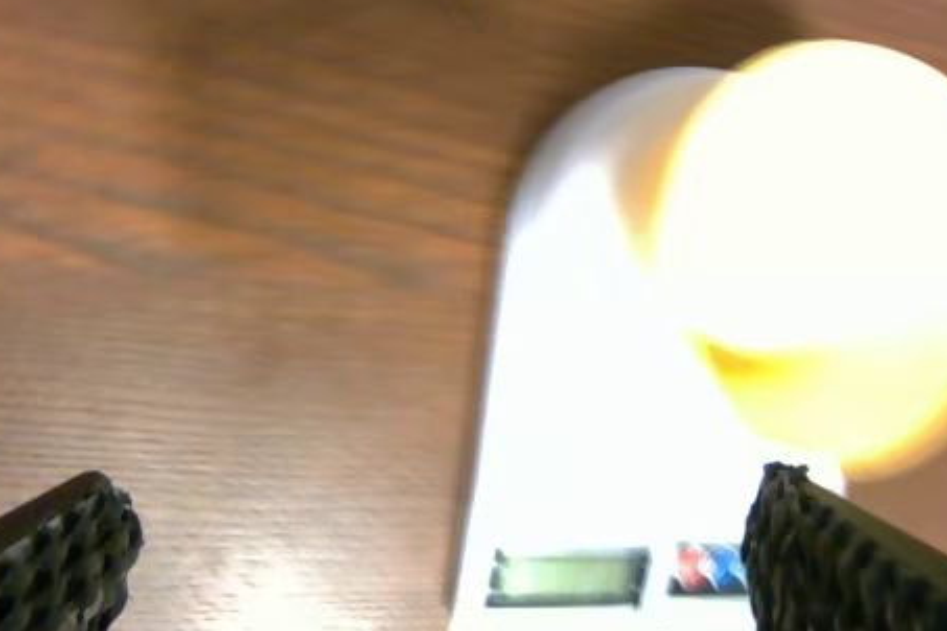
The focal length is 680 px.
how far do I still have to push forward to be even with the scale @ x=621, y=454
120 millimetres.

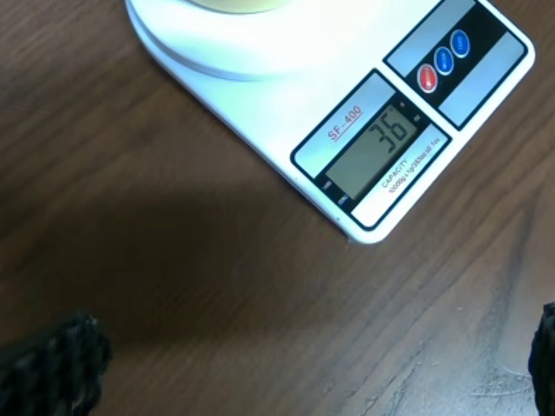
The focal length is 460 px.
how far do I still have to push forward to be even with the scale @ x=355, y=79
165 millimetres.

